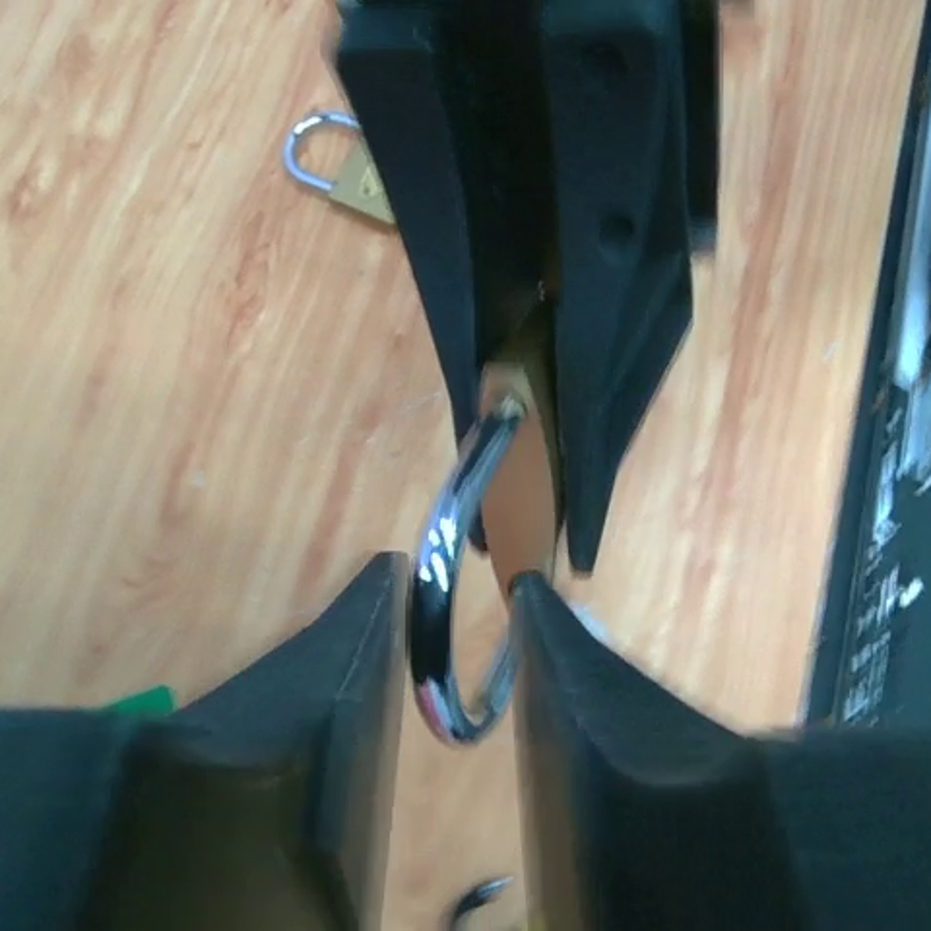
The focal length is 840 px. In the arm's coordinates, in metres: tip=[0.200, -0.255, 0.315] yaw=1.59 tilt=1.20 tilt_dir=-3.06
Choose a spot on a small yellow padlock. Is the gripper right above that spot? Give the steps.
Small yellow padlock: pixel (355, 189)
Where the gripper would land: (455, 578)
Error right in the image ≈ -0.116 m
Error up in the image ≈ 0.302 m
Image right, in the arm's axes = (cos(yaw), sin(yaw)) = (cos(1.59), sin(1.59)) = (-0.019, 1.000)
Image up, in the arm's axes = (-sin(yaw), cos(yaw)) = (-1.000, -0.019)
Move = error right × image right + error up × image up = -0.116 × (-0.019, 1.000) + 0.302 × (-1.000, -0.019) = (-0.300, -0.122) m
Target = tip + move = (0.200, -0.255) + (-0.300, -0.122) = (-0.100, -0.377) m
Length of the move = √((-0.300)² + (-0.122)²) = 0.324 m
Lined up (within 0.02 m)? 0.324 ≥ 0.02, so no
